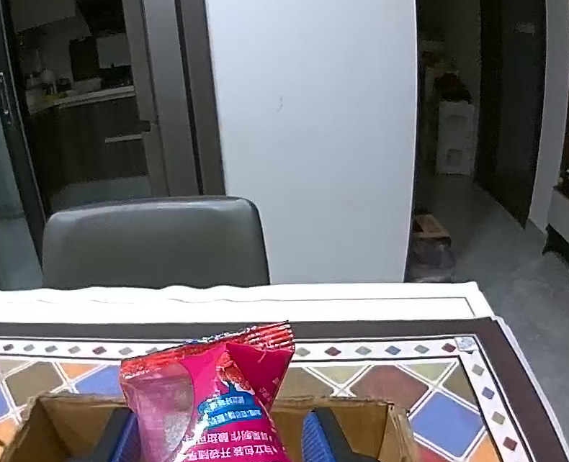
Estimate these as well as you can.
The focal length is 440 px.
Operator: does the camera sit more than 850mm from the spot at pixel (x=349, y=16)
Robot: Yes
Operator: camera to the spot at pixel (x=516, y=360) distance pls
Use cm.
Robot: Approximately 47.4cm
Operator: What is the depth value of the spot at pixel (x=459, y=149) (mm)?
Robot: Approximately 3284mm
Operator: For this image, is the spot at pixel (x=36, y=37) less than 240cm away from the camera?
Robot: No
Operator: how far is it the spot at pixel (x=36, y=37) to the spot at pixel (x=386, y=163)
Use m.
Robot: Approximately 3.301m
